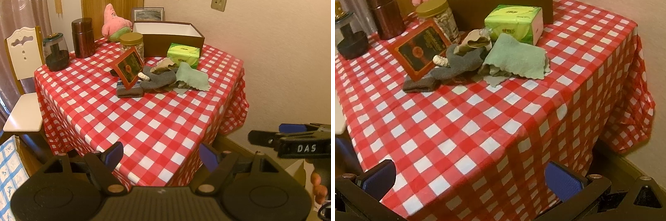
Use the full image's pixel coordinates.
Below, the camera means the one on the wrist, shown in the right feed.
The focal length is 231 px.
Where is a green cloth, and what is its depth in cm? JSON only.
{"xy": [515, 56], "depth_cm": 49.1}
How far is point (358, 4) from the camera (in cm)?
144.4
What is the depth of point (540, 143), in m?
0.439
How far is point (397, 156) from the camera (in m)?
0.414
